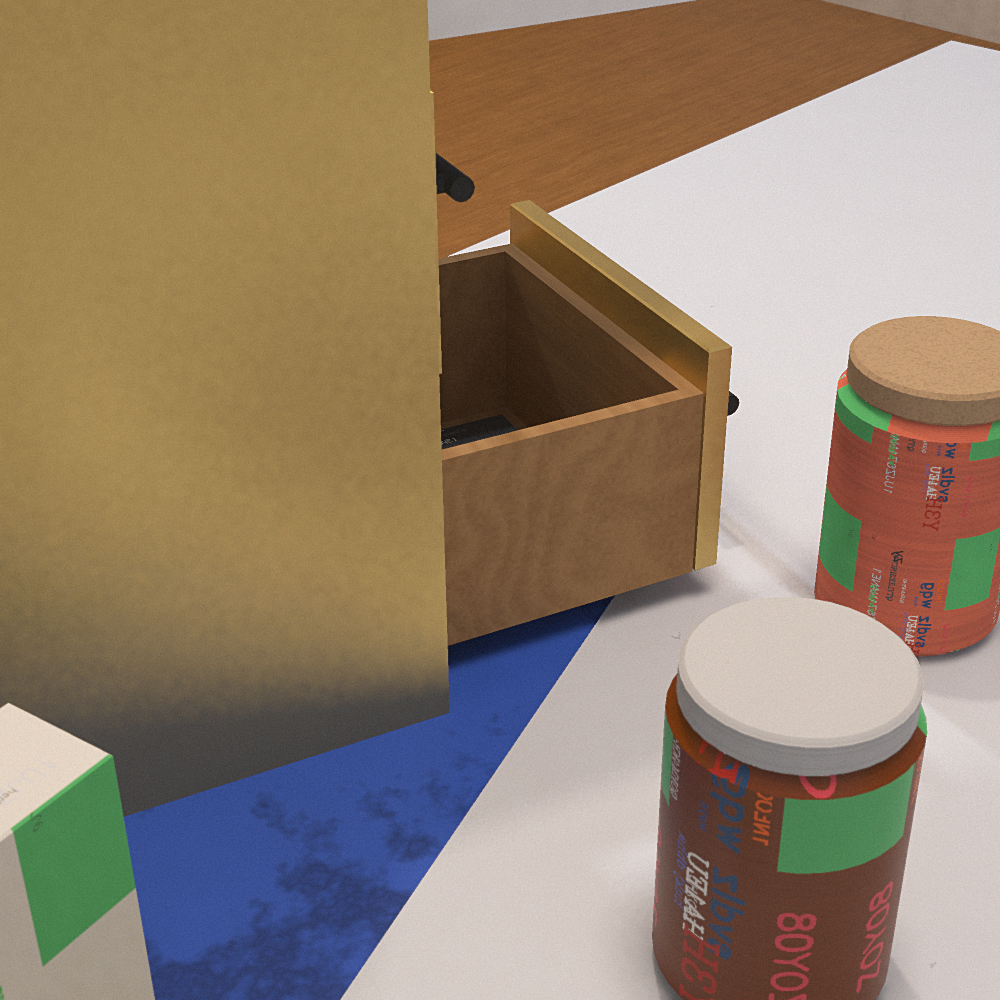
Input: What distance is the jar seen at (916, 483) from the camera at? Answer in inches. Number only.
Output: 27.5
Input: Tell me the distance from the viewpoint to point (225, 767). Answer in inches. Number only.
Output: 26.7
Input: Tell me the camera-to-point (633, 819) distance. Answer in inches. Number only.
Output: 26.1
